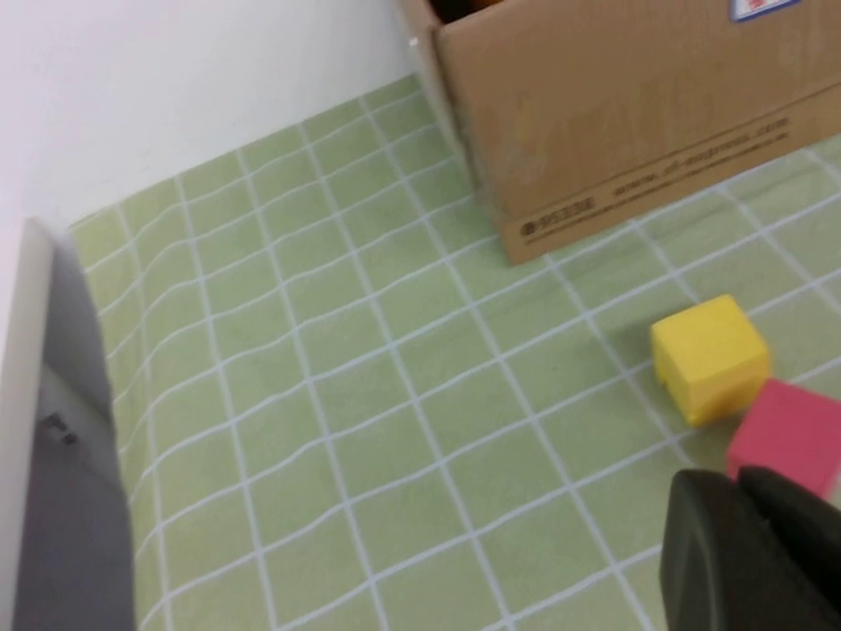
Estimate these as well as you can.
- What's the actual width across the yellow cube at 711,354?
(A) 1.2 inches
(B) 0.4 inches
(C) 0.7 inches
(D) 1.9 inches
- D
